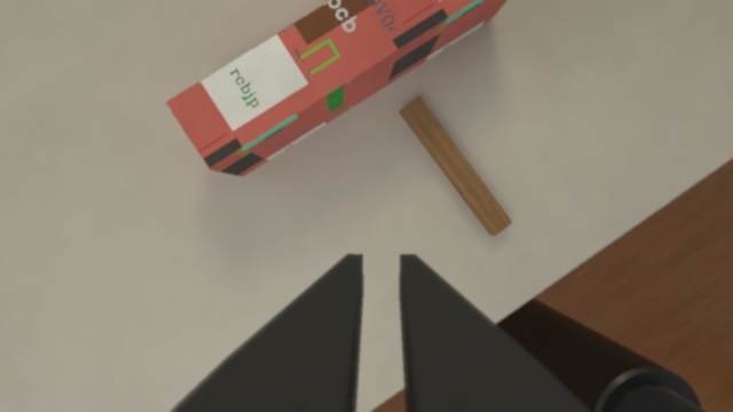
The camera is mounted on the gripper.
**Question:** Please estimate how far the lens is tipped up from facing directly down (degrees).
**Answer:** 3 degrees.

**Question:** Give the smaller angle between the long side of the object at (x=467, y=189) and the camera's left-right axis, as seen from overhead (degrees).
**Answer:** 53 degrees.

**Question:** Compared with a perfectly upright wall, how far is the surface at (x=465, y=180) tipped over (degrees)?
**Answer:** 90 degrees.

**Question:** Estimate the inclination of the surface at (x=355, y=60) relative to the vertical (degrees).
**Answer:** 90 degrees.

